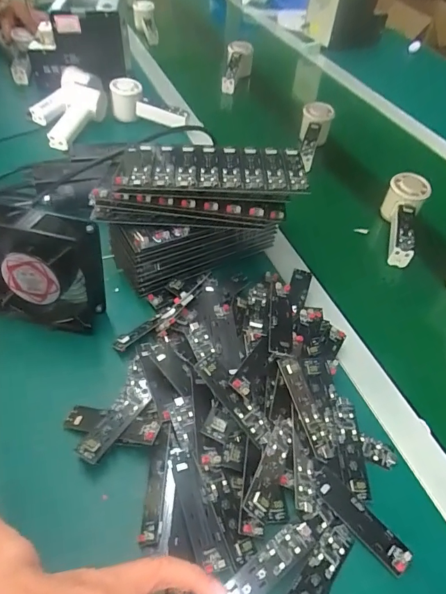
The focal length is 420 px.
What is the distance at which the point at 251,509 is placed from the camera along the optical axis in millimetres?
319

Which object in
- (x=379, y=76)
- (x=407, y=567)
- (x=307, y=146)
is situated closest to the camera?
(x=407, y=567)

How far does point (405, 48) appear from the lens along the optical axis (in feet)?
3.942

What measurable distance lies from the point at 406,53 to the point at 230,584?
1.393m

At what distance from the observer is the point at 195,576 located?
0.816 ft

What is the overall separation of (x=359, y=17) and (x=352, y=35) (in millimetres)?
45

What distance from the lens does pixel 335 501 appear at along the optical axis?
1.165 feet

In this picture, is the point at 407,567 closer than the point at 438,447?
Yes

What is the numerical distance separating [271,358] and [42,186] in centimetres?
42.3

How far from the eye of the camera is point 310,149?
72.1 centimetres

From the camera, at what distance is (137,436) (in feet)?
1.191

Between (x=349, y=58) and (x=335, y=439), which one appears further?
(x=349, y=58)

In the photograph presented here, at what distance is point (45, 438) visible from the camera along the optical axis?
43.9cm

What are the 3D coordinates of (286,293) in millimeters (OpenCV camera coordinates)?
(70, -4, 456)

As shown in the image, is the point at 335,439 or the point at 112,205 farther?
the point at 112,205

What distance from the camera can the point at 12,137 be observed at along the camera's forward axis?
724 millimetres

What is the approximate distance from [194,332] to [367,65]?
3.843 feet

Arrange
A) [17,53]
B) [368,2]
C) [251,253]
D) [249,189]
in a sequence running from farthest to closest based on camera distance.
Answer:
[368,2] > [17,53] > [251,253] > [249,189]

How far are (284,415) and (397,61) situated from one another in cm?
125.0

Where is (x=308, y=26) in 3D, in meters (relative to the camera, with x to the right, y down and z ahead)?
(0.244, -0.771, 1.187)

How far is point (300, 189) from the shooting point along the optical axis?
456 mm

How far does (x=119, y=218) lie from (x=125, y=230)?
1.5 cm

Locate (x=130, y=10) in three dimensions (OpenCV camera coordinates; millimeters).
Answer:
(-272, -843, 1225)
